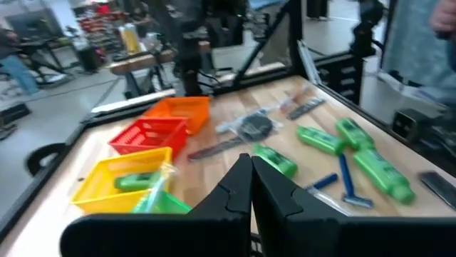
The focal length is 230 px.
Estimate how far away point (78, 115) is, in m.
3.340
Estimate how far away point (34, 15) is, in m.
4.254
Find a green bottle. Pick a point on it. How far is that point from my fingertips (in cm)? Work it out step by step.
Where the fingertips would meet: pixel (250, 171), depth ≈ 11.0 cm
Green bottle: pixel (388, 179), depth ≈ 32.7 cm
Ahead = object depth − fingertip depth = 32.7 − 11.0 = 21.7 cm
Right of the fingertips ≈ 21.8 cm
Down from the fingertips ≈ 5.1 cm
Distance = √(ahead² + right² + down²) = √(21.7² + 21.8² + 5.1²) = 31.2 cm
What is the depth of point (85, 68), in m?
5.032
